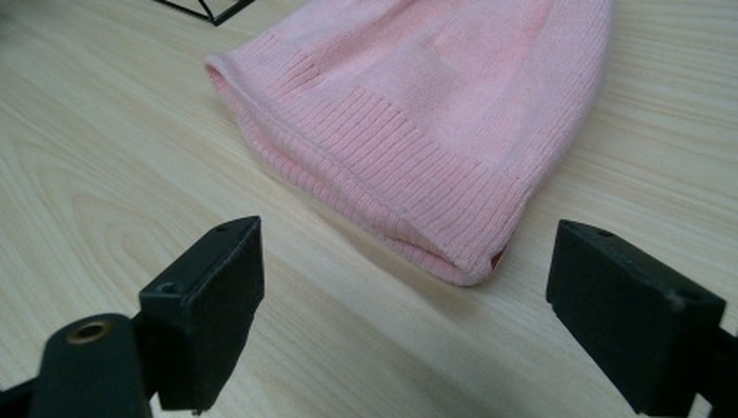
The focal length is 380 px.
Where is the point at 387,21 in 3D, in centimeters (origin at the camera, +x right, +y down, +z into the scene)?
(1.1, -10.7, 21.6)

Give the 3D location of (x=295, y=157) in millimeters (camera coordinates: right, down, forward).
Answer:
(-35, -24, 179)

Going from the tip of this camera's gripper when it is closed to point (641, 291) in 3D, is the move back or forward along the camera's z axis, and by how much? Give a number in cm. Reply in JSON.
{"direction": "back", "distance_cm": 4.5}

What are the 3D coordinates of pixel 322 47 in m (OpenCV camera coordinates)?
(-0.025, -0.089, 0.208)

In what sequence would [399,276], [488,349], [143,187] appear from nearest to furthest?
[488,349]
[399,276]
[143,187]

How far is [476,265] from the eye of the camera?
0.131 meters

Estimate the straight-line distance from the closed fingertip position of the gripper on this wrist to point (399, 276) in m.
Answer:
0.047

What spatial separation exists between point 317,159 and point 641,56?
0.182m

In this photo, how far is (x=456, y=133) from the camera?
0.170 metres

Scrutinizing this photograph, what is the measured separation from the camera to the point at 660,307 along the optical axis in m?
0.063

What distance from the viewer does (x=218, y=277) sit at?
0.233 feet

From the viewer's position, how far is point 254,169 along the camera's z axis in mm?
199

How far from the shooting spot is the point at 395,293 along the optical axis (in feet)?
0.495

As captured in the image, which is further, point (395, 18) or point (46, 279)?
point (395, 18)

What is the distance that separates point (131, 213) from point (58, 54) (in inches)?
8.19

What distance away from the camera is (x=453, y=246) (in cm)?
13.5

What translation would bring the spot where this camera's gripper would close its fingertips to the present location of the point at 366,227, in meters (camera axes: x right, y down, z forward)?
(-0.010, 0.002, 0.052)

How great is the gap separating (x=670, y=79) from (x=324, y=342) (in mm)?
210

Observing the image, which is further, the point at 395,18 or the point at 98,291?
the point at 395,18

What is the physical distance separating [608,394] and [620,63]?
0.169 meters

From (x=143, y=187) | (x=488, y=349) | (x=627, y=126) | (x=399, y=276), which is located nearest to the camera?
(x=488, y=349)

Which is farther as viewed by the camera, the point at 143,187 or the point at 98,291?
the point at 143,187

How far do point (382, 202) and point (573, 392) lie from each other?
92mm

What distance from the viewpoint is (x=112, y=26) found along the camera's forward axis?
314 mm

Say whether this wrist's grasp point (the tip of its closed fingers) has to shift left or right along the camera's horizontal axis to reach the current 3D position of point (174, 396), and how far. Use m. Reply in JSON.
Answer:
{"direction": "left", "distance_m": 0.043}

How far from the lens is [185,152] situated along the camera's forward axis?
0.702 feet

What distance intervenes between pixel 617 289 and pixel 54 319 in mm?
212
